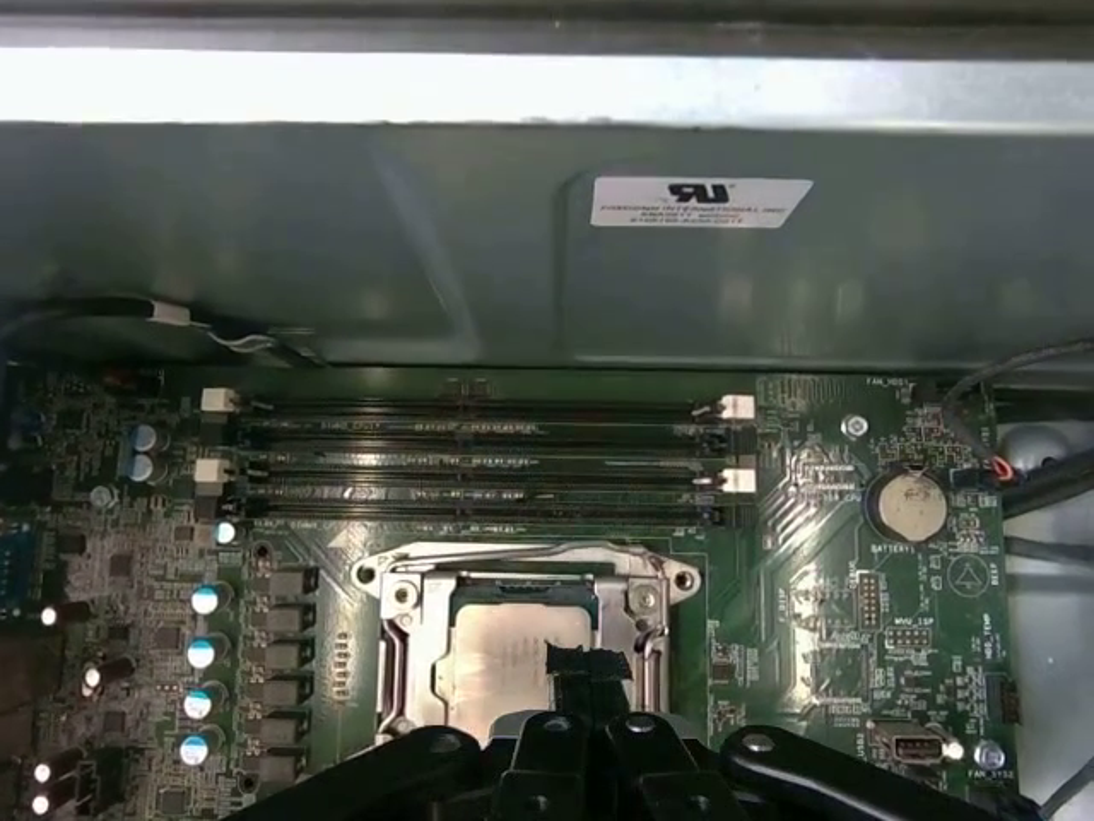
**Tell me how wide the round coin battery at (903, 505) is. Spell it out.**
twenty-four millimetres

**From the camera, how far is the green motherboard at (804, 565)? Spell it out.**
two hundred two millimetres

